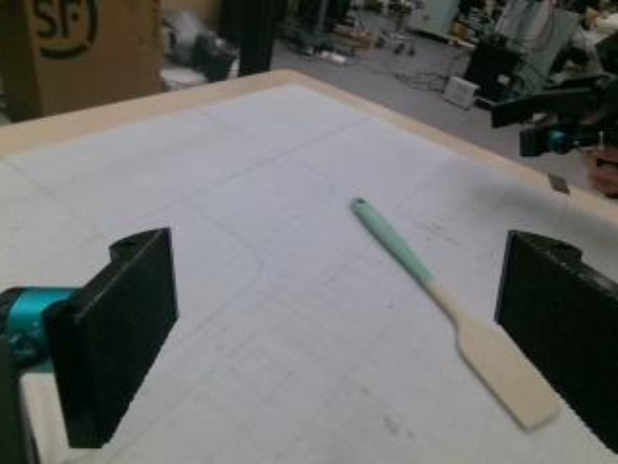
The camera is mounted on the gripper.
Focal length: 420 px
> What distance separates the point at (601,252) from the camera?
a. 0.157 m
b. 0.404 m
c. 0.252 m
b.
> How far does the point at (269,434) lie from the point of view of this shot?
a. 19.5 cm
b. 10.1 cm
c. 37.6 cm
a.
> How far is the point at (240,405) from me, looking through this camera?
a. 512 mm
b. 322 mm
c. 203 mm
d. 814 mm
c.
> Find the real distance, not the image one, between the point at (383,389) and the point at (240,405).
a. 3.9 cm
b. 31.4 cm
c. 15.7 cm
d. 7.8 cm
d.
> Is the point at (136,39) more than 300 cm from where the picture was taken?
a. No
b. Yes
a.
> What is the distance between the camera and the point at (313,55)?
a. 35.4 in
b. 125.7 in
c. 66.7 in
b.
